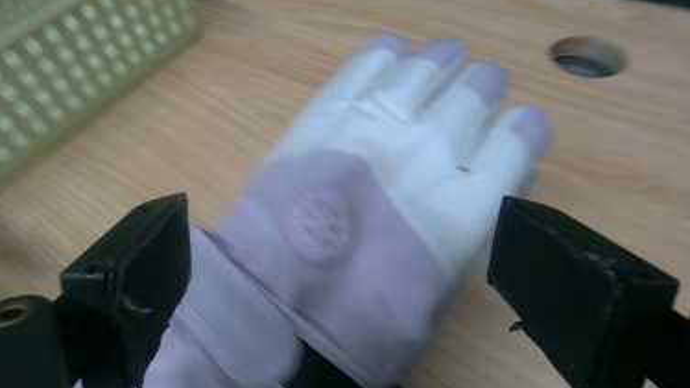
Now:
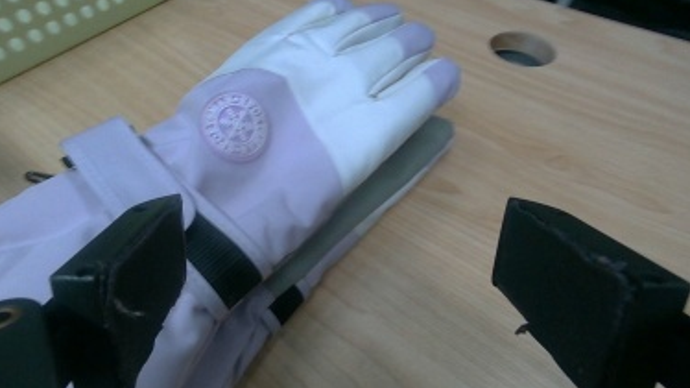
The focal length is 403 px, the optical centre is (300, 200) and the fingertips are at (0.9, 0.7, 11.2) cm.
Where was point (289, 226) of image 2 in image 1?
[398, 340]
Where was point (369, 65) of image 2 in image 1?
[452, 129]
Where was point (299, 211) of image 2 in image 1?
[405, 319]
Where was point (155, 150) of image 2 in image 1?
[233, 254]
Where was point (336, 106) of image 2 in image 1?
[424, 185]
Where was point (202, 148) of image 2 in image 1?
[290, 257]
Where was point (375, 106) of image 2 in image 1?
[467, 180]
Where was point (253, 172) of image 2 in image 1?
[345, 275]
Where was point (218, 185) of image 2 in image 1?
[313, 298]
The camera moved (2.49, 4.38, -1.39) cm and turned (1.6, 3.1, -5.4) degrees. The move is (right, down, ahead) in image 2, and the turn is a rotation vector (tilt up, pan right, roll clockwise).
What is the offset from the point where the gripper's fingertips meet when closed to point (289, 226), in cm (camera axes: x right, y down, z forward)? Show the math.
Same point in image 1: (398, 340)
Lens distortion: small
With the camera's turn undone = (398, 340) rotated by (-1.6, -3.1, 5.4) degrees = (362, 359)
Shift in y = 359 - 226 = 133 px
Pixels from centre = 359 - 200 = 159 px
Depth = (focal length * move down - pixels from centre * move ahead) / shift = (403 * 4.38 - 159 * (-1.39)) / 133 = (1765.14 - (-221.01)) / 133 = 1986.15 / 133 = 14.9 cm
Right of the camera = (x - centre x) * depth / focal length = (289 - 300) * 14.9 / 403 = -0.4 cm
Down from the camera = (y - centre y) * depth / focal length = (226 - 200) * 14.9 / 403 = 1.0 cm
From the fingertips = (right, down, depth) - fingertips = (-0.4, 1.0, 14.9) - (0.9, 0.7, 11.2) = (-1.3, 0.3, 3.7) cm
If I closed now, would that point be between the fingertips? no
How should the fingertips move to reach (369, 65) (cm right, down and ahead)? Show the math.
Same point in image 1: (452, 129)
Lens distortion: small
With the camera's turn undone = (452, 129) rotated by (-1.6, -3.1, 5.4) degrees = (432, 155)
Shift in y = 155 - 65 = 90 px
Pixels from centre = 155 - 200 = -45 px
Depth = (focal length * move down - pixels from centre * move ahead) / shift = (403 * 4.38 - (-45) * (-1.39)) / 90 = (1765.14 - 62.55) / 90 = 1702.59 / 90 = 18.9 cm
Right of the camera = (x - centre x) * depth / focal length = (369 - 300) * 18.9 / 403 = 3.2 cm
Down from the camera = (y - centre y) * depth / focal length = (65 - 200) * 18.9 / 403 = -6.3 cm
From the fingertips = (right, down, depth) - fingertips = (3.2, -6.3, 18.9) - (0.9, 0.7, 11.2) = (2.3, -7.0, 7.7) cm
If I closed now, would that point be between the fingertips? no
